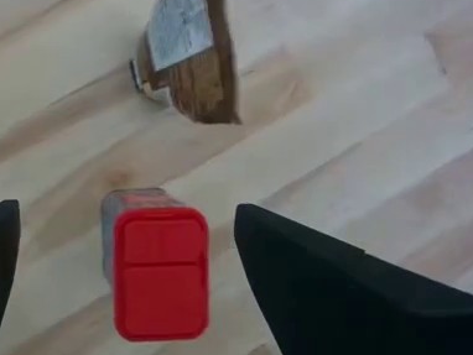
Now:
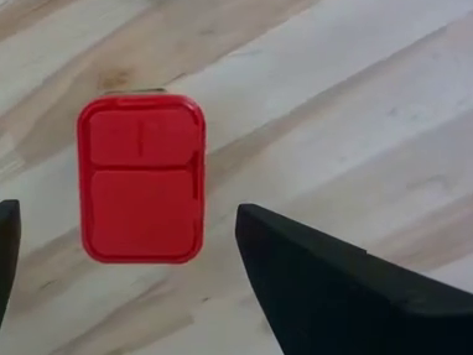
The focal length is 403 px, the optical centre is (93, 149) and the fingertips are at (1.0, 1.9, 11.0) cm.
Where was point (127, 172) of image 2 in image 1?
[153, 268]
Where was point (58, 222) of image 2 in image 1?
[69, 301]
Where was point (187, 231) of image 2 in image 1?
[197, 313]
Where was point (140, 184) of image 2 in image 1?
[163, 278]
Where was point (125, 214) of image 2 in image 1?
[152, 302]
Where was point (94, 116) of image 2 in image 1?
[127, 226]
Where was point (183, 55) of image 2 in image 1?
[173, 160]
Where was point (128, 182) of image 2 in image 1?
[153, 276]
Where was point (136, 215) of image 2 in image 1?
[160, 303]
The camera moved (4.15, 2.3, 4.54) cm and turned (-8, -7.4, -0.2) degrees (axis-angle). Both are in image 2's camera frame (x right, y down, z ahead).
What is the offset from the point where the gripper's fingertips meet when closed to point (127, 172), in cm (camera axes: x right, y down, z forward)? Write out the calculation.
In image 1: (153, 268)
Lens distortion: small
Corrected for the turn = (153, 268) rotated by (8, 7.4, 0.2) degrees = (205, 212)
Shift in x = 205 - 127 = 78 px
Pixels from centre = 205 - 93 = 112 px
Depth = (focal length * move right - pixels from centre * move ahead) / shift = (403 * 4.15 - 112 * 4.54) / 78 = (1672.45 - 508.48) / 78 = 1163.97 / 78 = 14.9 cm
Right of the camera = (x - centre x) * depth / focal length = (127 - 93) * 14.9 / 403 = 1.3 cm
Down from the camera = (y - centre y) * depth / focal length = (172 - 149) * 14.9 / 403 = 0.9 cm
From the fingertips = (right, down, depth) - fingertips = (1.3, 0.9, 14.9) - (1.0, 1.9, 11.0) = (0.3, -1.0, 3.9) cm
If I closed now, would that point be between the fingertips? no
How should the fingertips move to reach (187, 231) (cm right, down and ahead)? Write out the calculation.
In image 1: (197, 313)
Lens distortion: small
Corrected for the turn = (197, 313) rotated by (8, 7.4, 0.2) degrees = (248, 256)
Shift in x = 248 - 187 = 61 px
Pixels from centre = 248 - 93 = 155 px
Depth = (focal length * move right - pixels from centre * move ahead) / shift = (403 * 4.15 - 155 * 4.54) / 61 = (1672.45 - 703.7) / 61 = 968.75 / 61 = 15.9 cm
Right of the camera = (x - centre x) * depth / focal length = (187 - 93) * 15.9 / 403 = 3.7 cm
Down from the camera = (y - centre y) * depth / focal length = (231 - 149) * 15.9 / 403 = 3.2 cm
From the fingertips = (right, down, depth) - fingertips = (3.7, 3.2, 15.9) - (1.0, 1.9, 11.0) = (2.7, 1.3, 4.9) cm
If I closed now, would that point be between the fingertips? no
